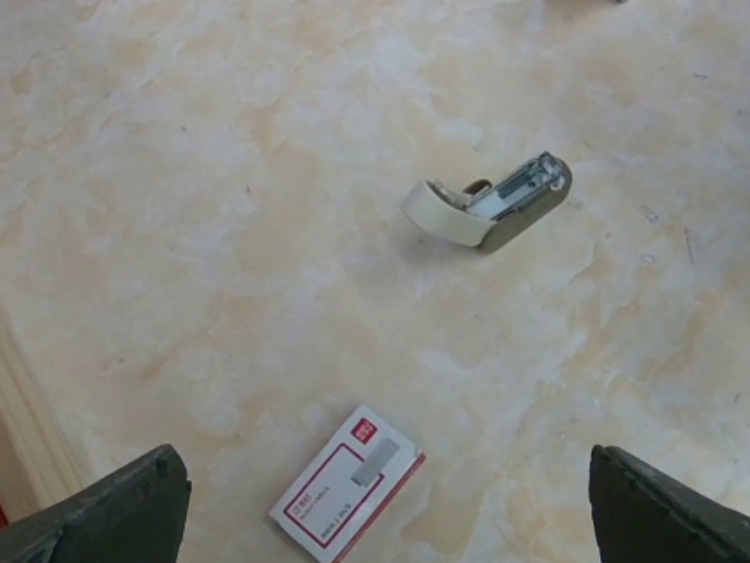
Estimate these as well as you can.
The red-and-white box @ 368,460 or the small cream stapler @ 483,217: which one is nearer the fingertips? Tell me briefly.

It's the red-and-white box.

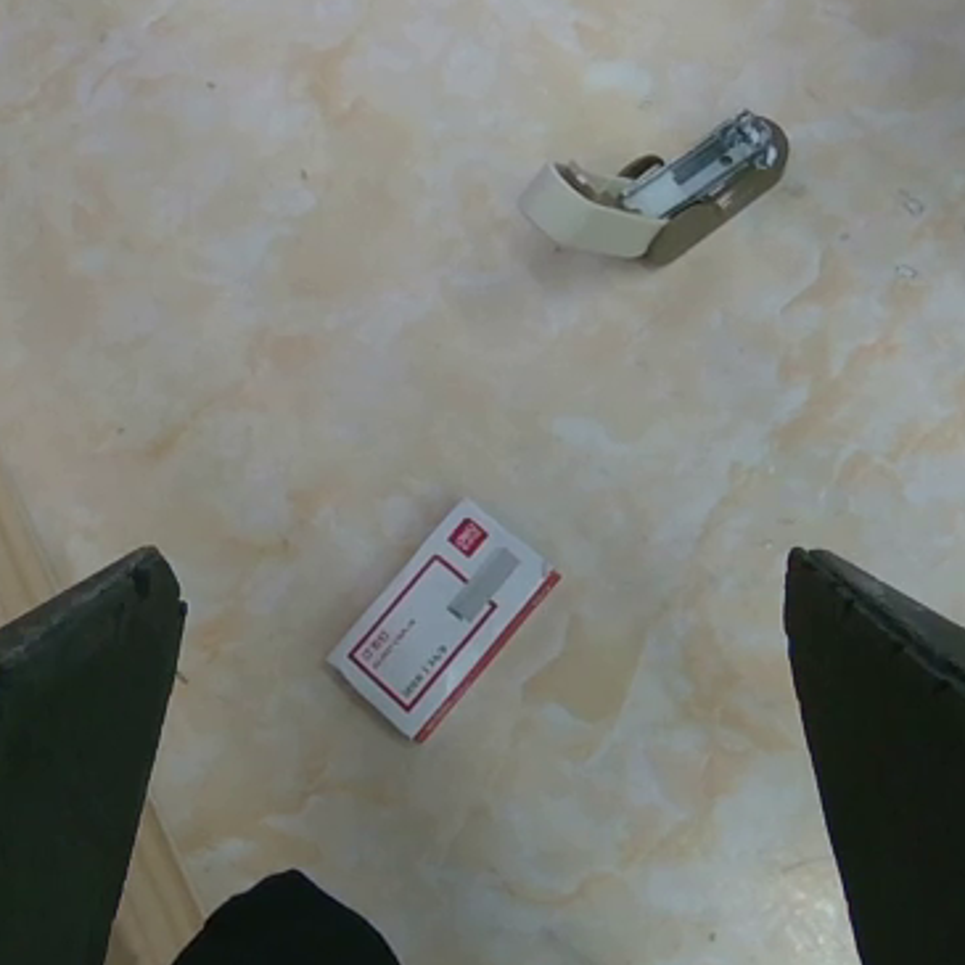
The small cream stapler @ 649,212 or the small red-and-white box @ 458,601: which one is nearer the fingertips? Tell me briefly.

It's the small red-and-white box.

